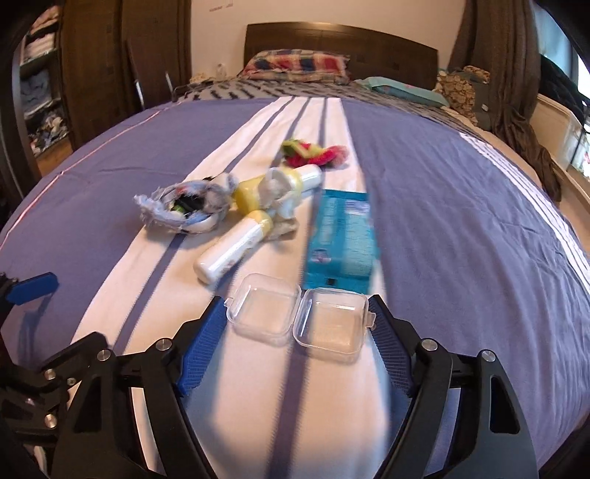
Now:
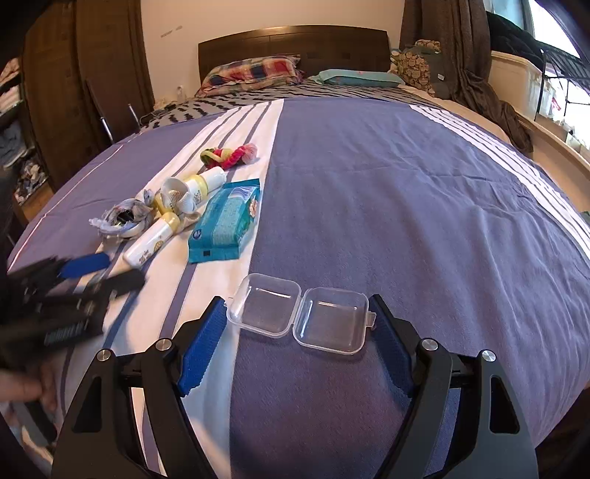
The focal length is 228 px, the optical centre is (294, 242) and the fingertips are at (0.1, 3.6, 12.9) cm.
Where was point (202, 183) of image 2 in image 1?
[297, 181]
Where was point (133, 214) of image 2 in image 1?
[206, 202]
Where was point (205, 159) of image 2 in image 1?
[287, 151]
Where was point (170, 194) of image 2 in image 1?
[270, 190]
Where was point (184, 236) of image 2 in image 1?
[280, 246]
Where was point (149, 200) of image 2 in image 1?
[233, 189]
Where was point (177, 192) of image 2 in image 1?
[280, 189]
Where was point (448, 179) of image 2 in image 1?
[510, 228]
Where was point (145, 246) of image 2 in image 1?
[229, 252]
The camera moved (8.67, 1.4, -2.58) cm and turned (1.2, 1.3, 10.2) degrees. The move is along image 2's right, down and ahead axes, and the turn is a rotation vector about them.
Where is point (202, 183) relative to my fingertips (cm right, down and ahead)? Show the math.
Same point in image 1: (297, 181)
Lens distortion: too large to triangulate
Depth by eye ≈ 21.9 cm
Right of the camera ≈ -9.7 cm
Down from the camera ≈ -6.2 cm
From the fingertips = (right, down, depth) − fingertips = (-9.7, -6.2, 21.9) − (0.1, 3.6, 12.9) = (-9.8, -9.8, 9.0) cm
Between the fingers? no
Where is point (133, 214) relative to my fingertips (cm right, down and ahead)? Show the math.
Same point in image 1: (206, 202)
Lens distortion: too large to triangulate
Depth by eye ≈ 18.5 cm
Right of the camera ≈ -16.1 cm
Down from the camera ≈ -2.8 cm
From the fingertips = (right, down, depth) − fingertips = (-16.1, -2.8, 18.5) − (0.1, 3.6, 12.9) = (-16.2, -6.4, 5.6) cm
Between the fingers? no
